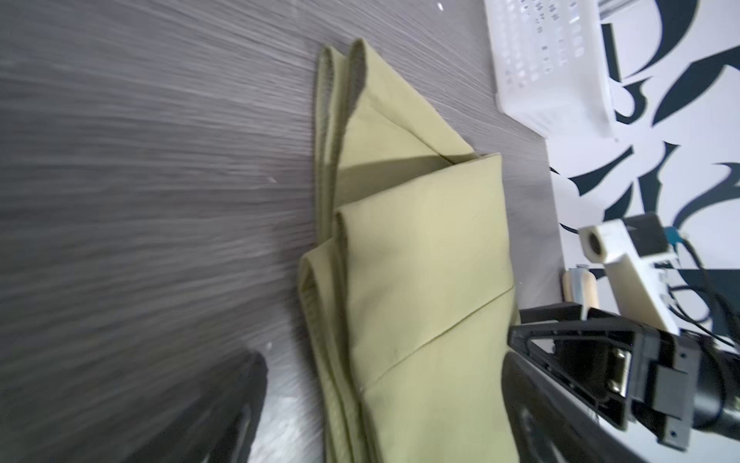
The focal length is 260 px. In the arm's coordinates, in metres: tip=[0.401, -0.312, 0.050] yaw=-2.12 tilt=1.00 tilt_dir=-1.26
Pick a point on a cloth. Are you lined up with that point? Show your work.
Cloth: pixel (407, 277)
Where the gripper would land if lowered vertically: (340, 360)
Gap right in the image: about 0.031 m
Gap up in the image: about 0.032 m
Image right, in the arm's axes = (cos(yaw), sin(yaw)) = (cos(-2.12), sin(-2.12)) = (-0.522, -0.853)
Image up, in the arm's axes = (-sin(yaw), cos(yaw)) = (0.853, -0.522)
Move = gap right * image right + gap up * image up = 0.031 * (-0.522, -0.853) + 0.032 * (0.853, -0.522) = (0.011, -0.043) m
Target = tip + move = (0.401, -0.312) + (0.011, -0.043) = (0.412, -0.355) m
Distance to move = sqrt(0.011^2 + (-0.043)^2) = 0.044 m
Lined up (within 0.02 m)? 0.044 >= 0.02, so no
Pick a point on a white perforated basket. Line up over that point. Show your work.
White perforated basket: pixel (545, 34)
Where the gripper would land if lowered vertically: (340, 360)
Gap right in the image: about 0.210 m
Gap up in the image: about 0.268 m
Image right, in the arm's axes = (cos(yaw), sin(yaw)) = (cos(-2.12), sin(-2.12)) = (-0.522, -0.853)
Image up, in the arm's axes = (-sin(yaw), cos(yaw)) = (0.853, -0.522)
Move = gap right * image right + gap up * image up = 0.210 * (-0.522, -0.853) + 0.268 * (0.853, -0.522) = (0.119, -0.319) m
Target = tip + move = (0.401, -0.312) + (0.119, -0.319) = (0.520, -0.631) m
Distance to move = sqrt(0.119^2 + (-0.319)^2) = 0.340 m
Lined up before moving (within 0.02 m)? 0.340 >= 0.02, so no
